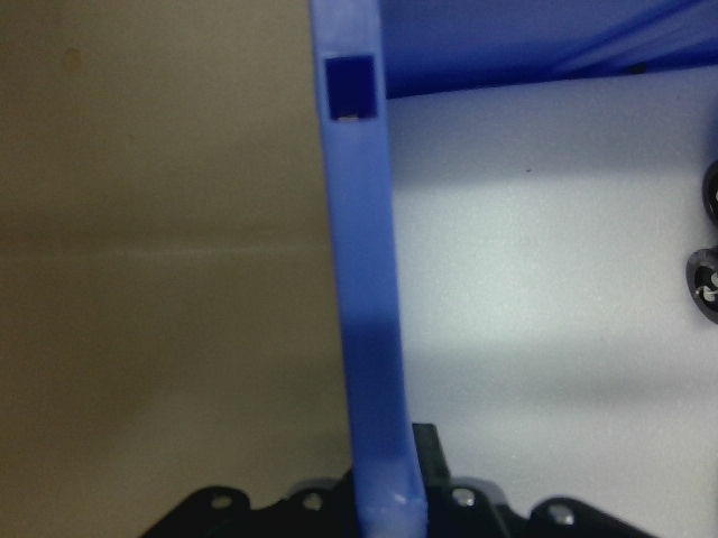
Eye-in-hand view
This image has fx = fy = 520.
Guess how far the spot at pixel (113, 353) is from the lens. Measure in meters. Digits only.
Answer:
0.224
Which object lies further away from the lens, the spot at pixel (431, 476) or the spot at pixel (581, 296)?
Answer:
spot at pixel (581, 296)
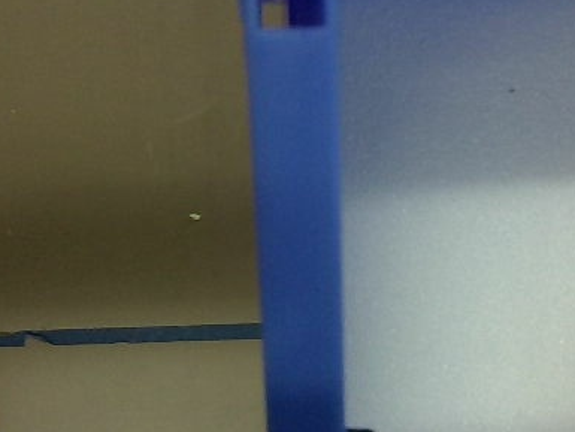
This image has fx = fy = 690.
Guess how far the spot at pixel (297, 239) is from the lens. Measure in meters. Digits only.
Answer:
0.094
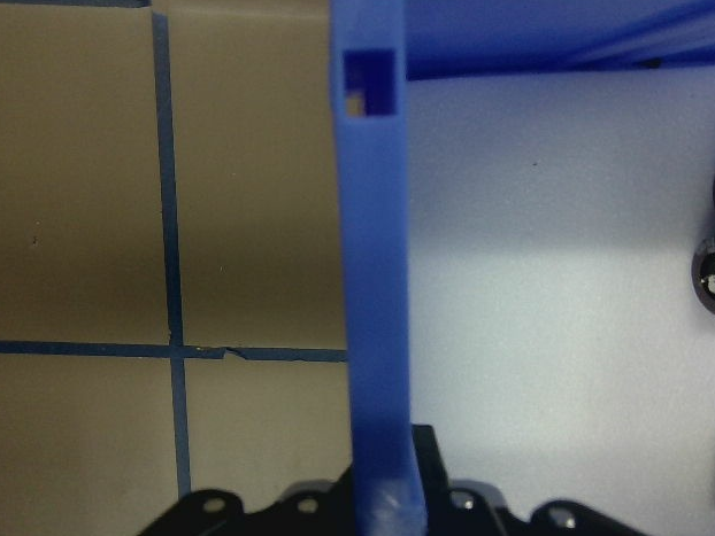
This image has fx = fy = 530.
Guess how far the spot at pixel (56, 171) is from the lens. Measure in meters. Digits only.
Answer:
0.363
